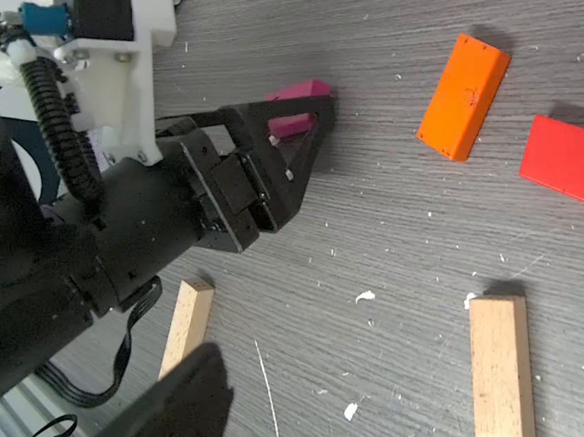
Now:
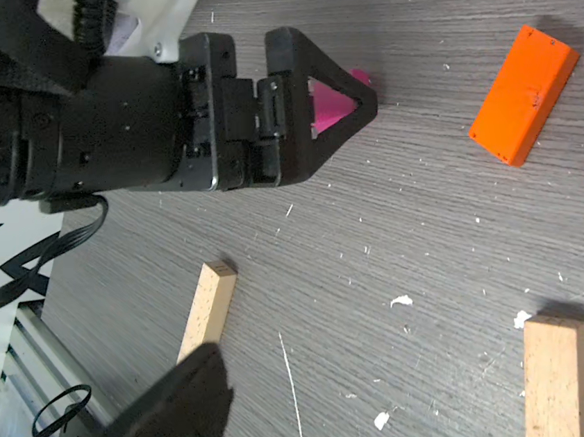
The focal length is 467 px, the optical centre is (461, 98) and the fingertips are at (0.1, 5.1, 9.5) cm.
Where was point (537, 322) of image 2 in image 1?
[480, 299]
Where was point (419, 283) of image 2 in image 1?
[380, 278]
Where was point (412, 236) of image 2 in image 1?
[373, 235]
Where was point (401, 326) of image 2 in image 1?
[366, 320]
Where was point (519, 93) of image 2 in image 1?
[459, 96]
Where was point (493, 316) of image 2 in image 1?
[446, 301]
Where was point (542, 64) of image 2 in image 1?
[477, 68]
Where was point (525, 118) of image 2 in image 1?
[464, 117]
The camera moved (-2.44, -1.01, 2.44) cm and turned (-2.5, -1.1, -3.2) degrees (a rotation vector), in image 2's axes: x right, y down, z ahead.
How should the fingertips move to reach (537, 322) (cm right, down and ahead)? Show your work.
In image 1: (480, 299)
Lens distortion: small
With the camera's turn undone = (480, 299) rotated by (2.5, 1.1, 3.2) degrees = (478, 276)
Disparity in x = 478 − 537 = -59 px
Pixels from centre = 478 − 461 = 17 px
Depth = (focal length × move right − pixels from centre × move ahead) ÷ disparity = (467 × (-2.44) − 17 × 2.44) ÷ (-59) = (-1139.48 − 41.48) ÷ (-59) = -1180.96 ÷ (-59) = 20.0 cm
Right of the camera ≈ 3.3 cm
Down from the camera ≈ 9.0 cm
Offset = (right, down, depth) − fingertips = (3.3, 9.0, 20.0) − (0.1, 5.1, 9.5) = (3.2, 3.9, 10.5) cm
Is that point where the fingertips would close? no
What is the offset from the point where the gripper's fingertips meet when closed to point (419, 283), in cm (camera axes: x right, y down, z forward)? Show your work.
In image 1: (380, 278)
Lens distortion: small
With the camera's turn undone = (380, 278) rotated by (2.5, 1.1, 3.2) degrees = (381, 250)
Disparity in x = 381 − 419 = -38 px
Pixels from centre = 381 − 461 = -80 px
Depth = (focal length × move right − pixels from centre × move ahead) ÷ disparity = (467 × (-2.44) − (-80) × 2.44) ÷ (-38) = (-1139.48 − (-195.2)) ÷ (-38) = -944.28 ÷ (-38) = 24.8 cm
Right of the camera ≈ -2.3 cm
Down from the camera ≈ 9.2 cm
Offset = (right, down, depth) − fingertips = (-2.3, 9.2, 24.8) − (0.1, 5.1, 9.5) = (-2.4, 4.1, 15.3) cm
Is that point where the fingertips would close? no
